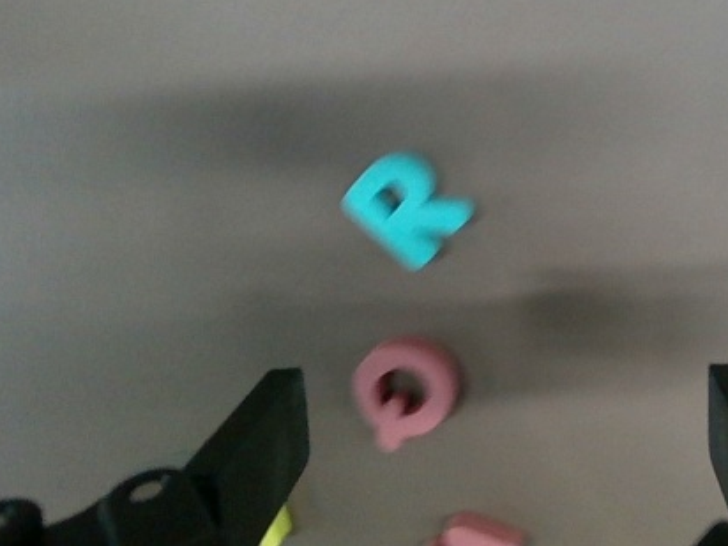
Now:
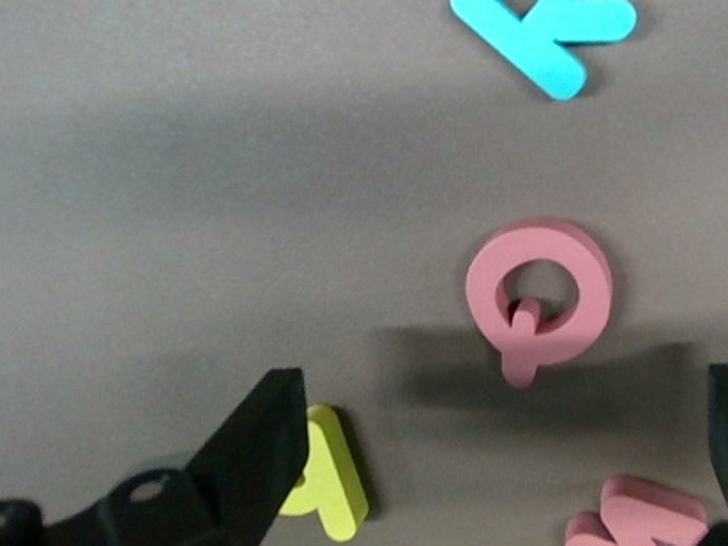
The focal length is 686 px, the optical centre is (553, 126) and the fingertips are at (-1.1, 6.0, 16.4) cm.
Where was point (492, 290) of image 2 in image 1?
[370, 387]
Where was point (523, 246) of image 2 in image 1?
[393, 357]
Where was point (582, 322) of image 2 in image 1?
[433, 408]
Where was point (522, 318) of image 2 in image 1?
[392, 405]
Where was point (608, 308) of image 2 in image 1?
[448, 401]
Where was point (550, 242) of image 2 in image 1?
[412, 355]
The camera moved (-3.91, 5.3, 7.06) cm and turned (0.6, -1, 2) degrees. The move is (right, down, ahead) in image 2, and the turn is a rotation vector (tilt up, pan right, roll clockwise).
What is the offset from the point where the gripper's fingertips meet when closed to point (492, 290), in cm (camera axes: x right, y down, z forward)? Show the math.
In image 1: (370, 387)
Lens distortion: small
Without the rotation = (370, 387) rotated by (-0.6, 1, -2) degrees = (391, 400)
Parallax in y = 400 - 290 = 110 px
Pixels from centre = 400 - 126 = 274 px
Depth = (focal length · move down - pixels from centre · move ahead) / parallax = (686 · 5.3 - 274 · 7.06) / 110 = (3635.8 - 1934.44) / 110 = 1701.36 / 110 = 15.5 cm
Right of the camera = (x - centre x) · depth / focal length = (492 - 553) · 15.5 / 686 = -1.4 cm
Down from the camera = (y - centre y) · depth / focal length = (290 - 126) · 15.5 / 686 = 3.7 cm
From the fingertips = (right, down, depth) - fingertips = (-1.4, 3.7, 15.5) - (-1.1, 6.0, 16.4) = (-0.3, -2.3, -0.9) cm
Is that point where the fingertips would close? no
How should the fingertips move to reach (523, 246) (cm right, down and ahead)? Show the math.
In image 1: (393, 357)
Lens distortion: small
Without the rotation = (393, 357) rotated by (-0.6, 1, -2) degrees = (413, 369)
Parallax in y = 369 - 246 = 123 px
Pixels from centre = 369 - 126 = 243 px
Depth = (focal length · move down - pixels from centre · move ahead) / parallax = (686 · 5.3 - 243 · 7.06) / 123 = (3635.8 - 1715.58) / 123 = 1920.22 / 123 = 15.6 cm
Right of the camera = (x - centre x) · depth / focal length = (523 - 553) · 15.6 / 686 = -0.7 cm
Down from the camera = (y - centre y) · depth / focal length = (246 - 126) · 15.6 / 686 = 2.7 cm
From the fingertips = (right, down, depth) - fingertips = (-0.7, 2.7, 15.6) - (-1.1, 6.0, 16.4) = (0.4, -3.3, -0.8) cm
Is that point where the fingertips would close? no
